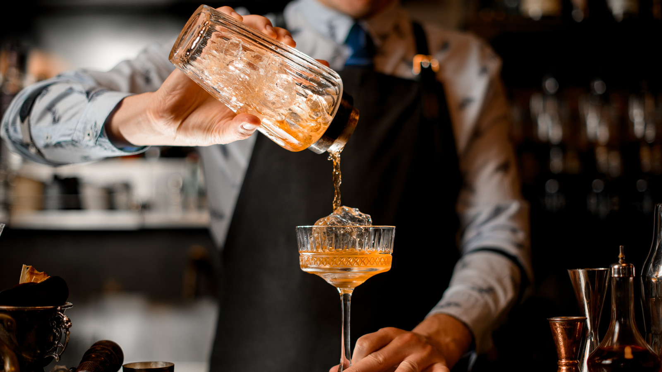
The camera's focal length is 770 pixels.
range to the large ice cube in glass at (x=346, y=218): 84cm
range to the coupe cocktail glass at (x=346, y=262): 79cm
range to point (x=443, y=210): 124cm
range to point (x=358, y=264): 80cm
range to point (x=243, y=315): 118cm
